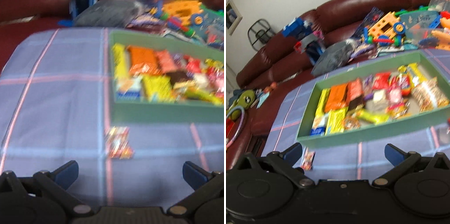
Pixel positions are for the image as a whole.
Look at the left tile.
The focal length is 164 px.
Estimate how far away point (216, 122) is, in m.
0.30
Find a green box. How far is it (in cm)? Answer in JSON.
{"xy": [172, 113], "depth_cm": 25.2}
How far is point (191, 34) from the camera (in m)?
0.62
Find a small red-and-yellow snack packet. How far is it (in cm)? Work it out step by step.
Pixel: (119, 143)
Opposite edges: (106, 142), (128, 142)
Size in pixels = 128 - 106 = 22 px
Physical size ≈ 3.3 cm
Distance from the camera = focal length × physical size / size in pixels = 164 × 3.3 / 22 = 24.6 cm
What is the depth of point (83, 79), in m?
0.31
